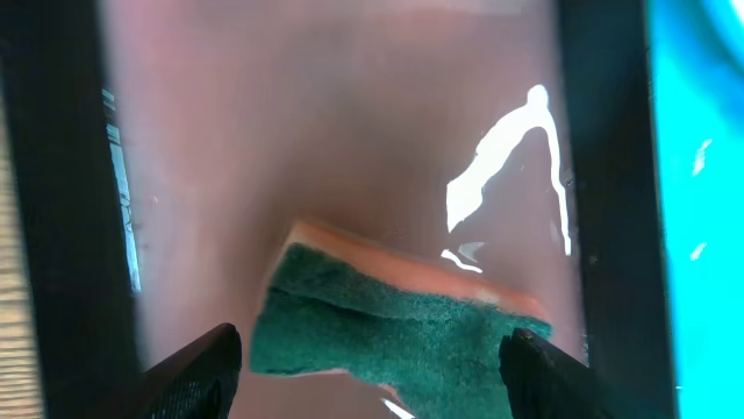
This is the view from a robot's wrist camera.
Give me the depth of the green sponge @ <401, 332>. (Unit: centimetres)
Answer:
Roughly 12.0 cm.
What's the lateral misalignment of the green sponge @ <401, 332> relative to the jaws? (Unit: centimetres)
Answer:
That's 1.0 cm to the right.
